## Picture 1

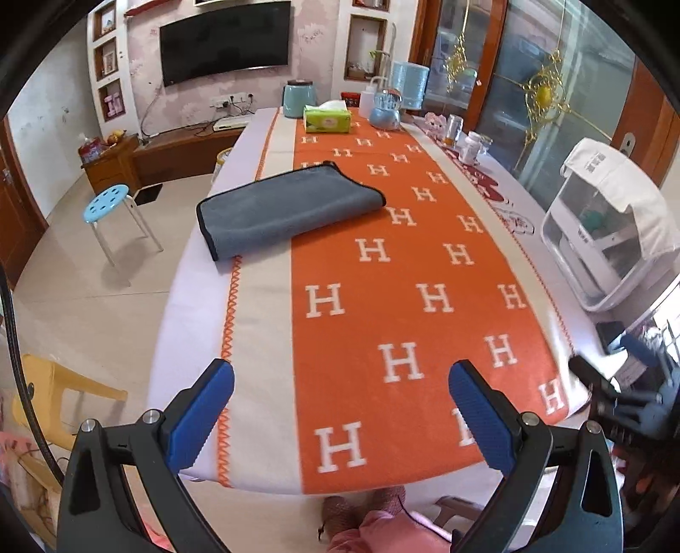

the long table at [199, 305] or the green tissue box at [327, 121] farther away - the green tissue box
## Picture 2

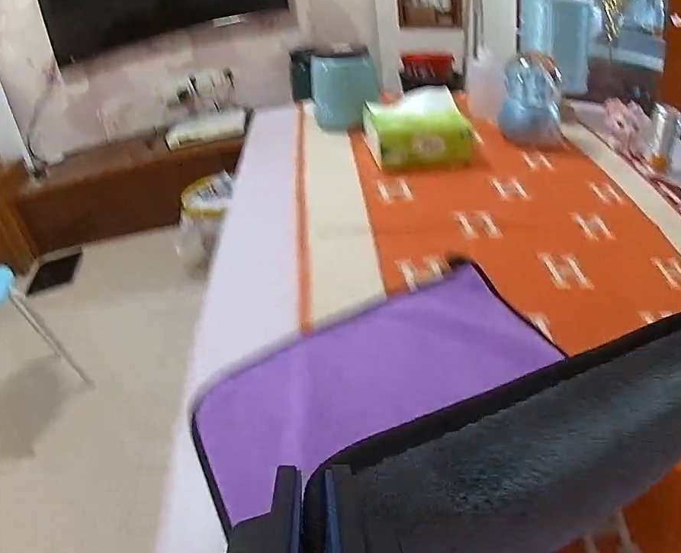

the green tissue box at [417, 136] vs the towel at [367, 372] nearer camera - the towel
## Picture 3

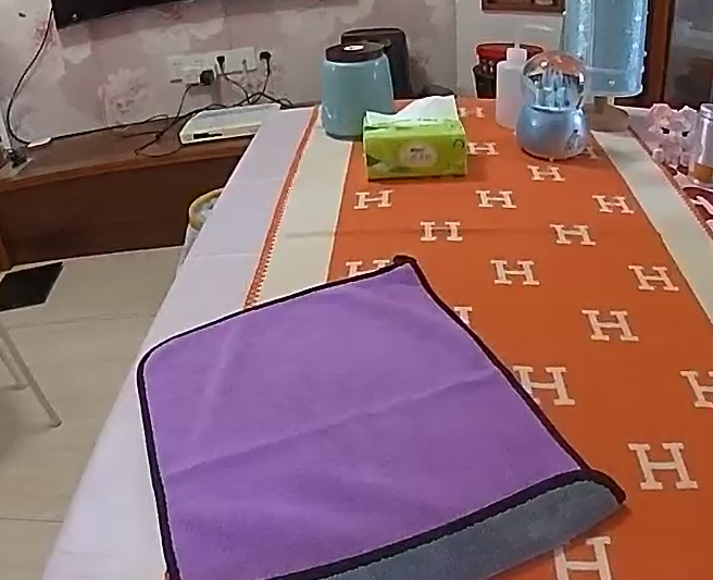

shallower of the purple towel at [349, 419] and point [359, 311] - the purple towel at [349, 419]
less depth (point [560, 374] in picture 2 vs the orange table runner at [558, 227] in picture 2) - point [560, 374] in picture 2
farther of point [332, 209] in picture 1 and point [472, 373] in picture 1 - point [332, 209] in picture 1
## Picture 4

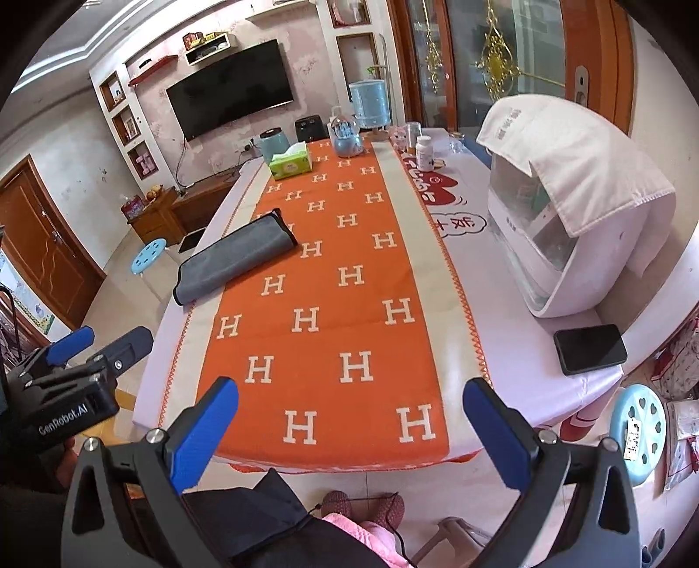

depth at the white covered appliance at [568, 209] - 19.2cm
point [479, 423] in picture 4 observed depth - 9.1cm
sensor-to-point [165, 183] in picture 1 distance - 183.3cm
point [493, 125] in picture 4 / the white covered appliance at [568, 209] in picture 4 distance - 22.3cm
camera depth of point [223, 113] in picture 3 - 237.3cm
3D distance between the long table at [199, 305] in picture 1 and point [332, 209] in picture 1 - 24.8cm
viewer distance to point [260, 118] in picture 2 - 86.5cm
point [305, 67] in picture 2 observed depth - 185.5cm
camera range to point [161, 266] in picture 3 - 233.9cm
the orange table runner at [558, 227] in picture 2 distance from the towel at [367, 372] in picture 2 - 31.4cm
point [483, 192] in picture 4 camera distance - 59.8cm
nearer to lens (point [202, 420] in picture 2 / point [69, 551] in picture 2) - point [202, 420] in picture 2
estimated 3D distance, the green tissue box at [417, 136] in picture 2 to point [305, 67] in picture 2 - 145.6cm
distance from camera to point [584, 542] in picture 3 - 39.9cm
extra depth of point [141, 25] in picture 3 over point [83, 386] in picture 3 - 55.6cm
